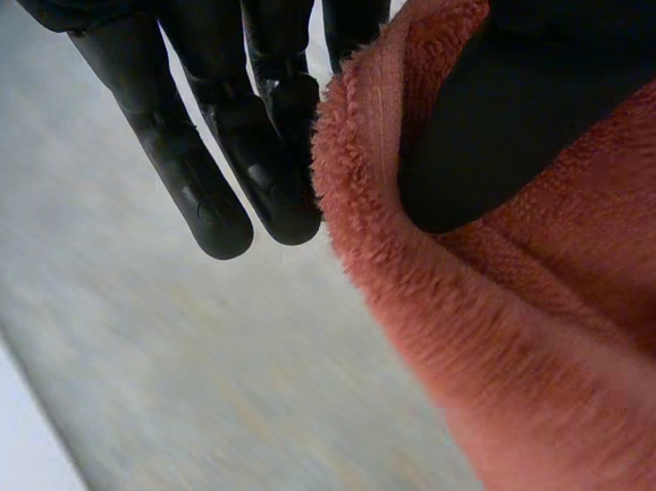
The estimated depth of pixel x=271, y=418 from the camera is 55 centimeters.
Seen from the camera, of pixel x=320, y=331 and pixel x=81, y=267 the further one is pixel x=81, y=267.
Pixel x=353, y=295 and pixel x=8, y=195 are 63 centimeters apart.
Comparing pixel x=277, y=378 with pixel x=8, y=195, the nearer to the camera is pixel x=277, y=378.
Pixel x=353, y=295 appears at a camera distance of 57 centimeters.
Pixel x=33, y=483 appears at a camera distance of 59 centimeters.
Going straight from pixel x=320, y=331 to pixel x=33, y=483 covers 43 centimeters.
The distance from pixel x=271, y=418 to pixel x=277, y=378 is 5 centimeters.
